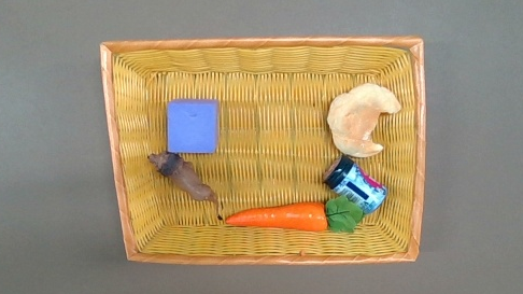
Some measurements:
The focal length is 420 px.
### With scissors working down from the picture's top, which of the carrot near [298, 217] or the purple cube near [193, 117] do they reach first?
the purple cube

### Should a gripper that must stay clear of the purple cube near [193, 117] avoid moving left from the carrot near [298, 217], as seen by the camera?
yes

### From the camera's viewpoint, should the carrot near [298, 217] be moved right or left to close the sideways gap to the purple cube near [193, 117]?
left

### Would it be wrong to call the yellow woven tray near [274, 87] the smaller one compared with the purple cube near [193, 117]?
yes

### Sliding a ruler held flat across the picture from its bottom edge upward, which of the purple cube near [193, 117] or the carrot near [298, 217] does the ruler reach first?
the carrot

### Which would need the smaller protective sleeve, the purple cube near [193, 117] or the yellow woven tray near [274, 87]?
the purple cube

